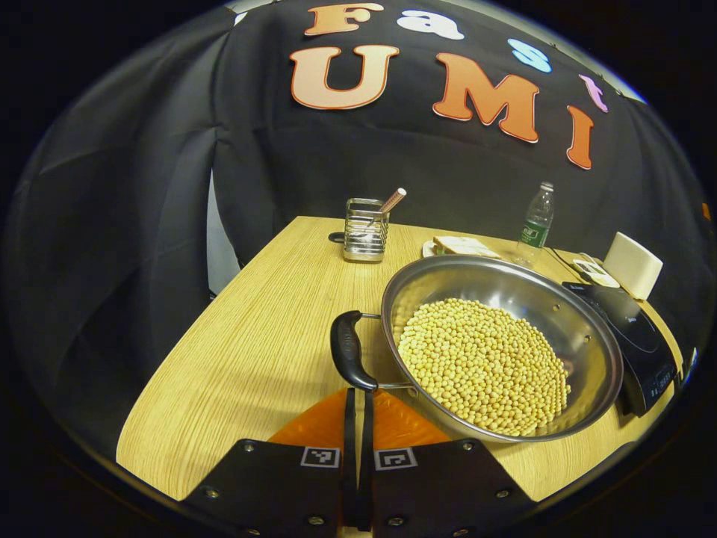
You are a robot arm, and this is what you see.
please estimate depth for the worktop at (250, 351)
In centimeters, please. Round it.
21 cm
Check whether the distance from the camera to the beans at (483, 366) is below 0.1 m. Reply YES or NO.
NO
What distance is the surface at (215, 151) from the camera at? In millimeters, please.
532 mm
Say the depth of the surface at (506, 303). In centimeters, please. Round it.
30 cm
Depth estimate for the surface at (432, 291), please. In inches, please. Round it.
12 in
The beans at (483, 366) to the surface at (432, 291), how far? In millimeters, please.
129 mm
